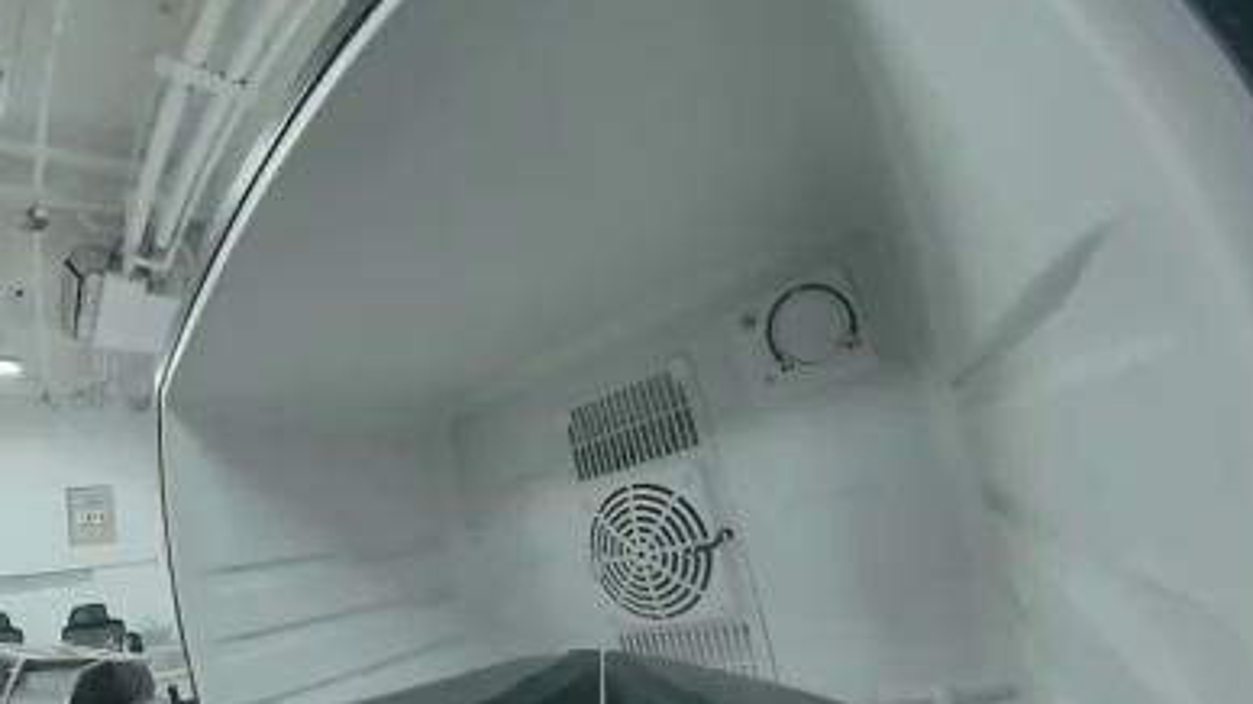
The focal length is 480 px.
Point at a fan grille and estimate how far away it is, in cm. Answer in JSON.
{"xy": [647, 547], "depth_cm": 26.9}
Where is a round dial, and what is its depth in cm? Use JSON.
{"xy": [812, 327], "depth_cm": 23.1}
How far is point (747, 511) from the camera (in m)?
0.247
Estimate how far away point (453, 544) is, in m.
0.363
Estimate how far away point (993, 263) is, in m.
0.074
